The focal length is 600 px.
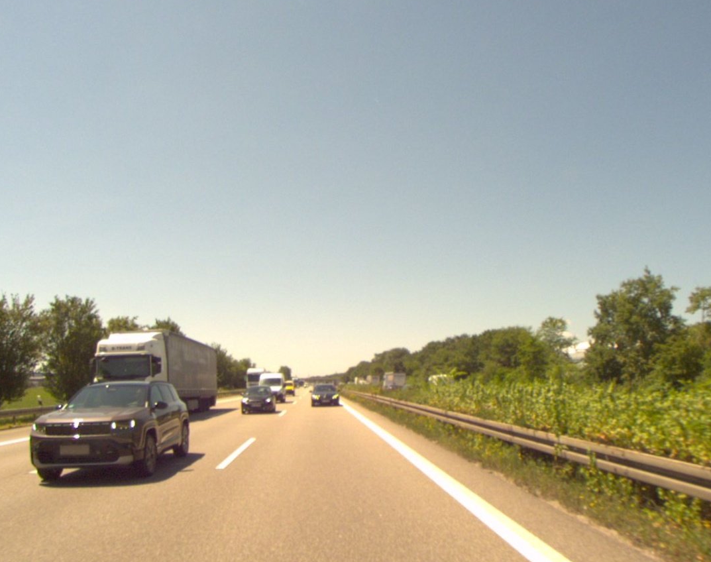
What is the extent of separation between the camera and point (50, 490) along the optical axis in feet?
29.8

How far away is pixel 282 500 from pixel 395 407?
19.0m

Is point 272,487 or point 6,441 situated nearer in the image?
point 272,487

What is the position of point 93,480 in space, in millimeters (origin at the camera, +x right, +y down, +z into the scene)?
(-4714, 3540, 10065)

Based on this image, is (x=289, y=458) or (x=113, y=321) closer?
(x=289, y=458)

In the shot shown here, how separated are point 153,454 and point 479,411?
270 inches

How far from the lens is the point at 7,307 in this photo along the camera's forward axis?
3133 centimetres

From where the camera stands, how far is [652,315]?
51379 millimetres

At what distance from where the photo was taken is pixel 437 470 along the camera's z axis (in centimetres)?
1061

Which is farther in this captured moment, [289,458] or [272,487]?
[289,458]

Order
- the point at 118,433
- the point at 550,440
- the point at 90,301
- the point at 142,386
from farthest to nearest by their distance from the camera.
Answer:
the point at 90,301
the point at 142,386
the point at 118,433
the point at 550,440

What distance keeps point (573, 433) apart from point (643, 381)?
1753 inches

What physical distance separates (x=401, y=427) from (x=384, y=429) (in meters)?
0.84

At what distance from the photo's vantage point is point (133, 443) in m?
9.14

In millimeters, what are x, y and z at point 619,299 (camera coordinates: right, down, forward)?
(22392, 1967, 53961)

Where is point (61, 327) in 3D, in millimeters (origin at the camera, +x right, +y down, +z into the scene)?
(-20489, 3242, 40570)

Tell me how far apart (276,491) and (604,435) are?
15.1 feet

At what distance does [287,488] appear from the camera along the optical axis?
8.85 metres

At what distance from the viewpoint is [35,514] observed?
7.36m

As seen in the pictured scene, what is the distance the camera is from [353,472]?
10411mm

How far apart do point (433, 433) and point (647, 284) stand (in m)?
42.9

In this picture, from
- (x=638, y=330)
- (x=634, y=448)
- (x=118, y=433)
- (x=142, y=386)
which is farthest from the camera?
(x=638, y=330)

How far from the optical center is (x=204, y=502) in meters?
7.87
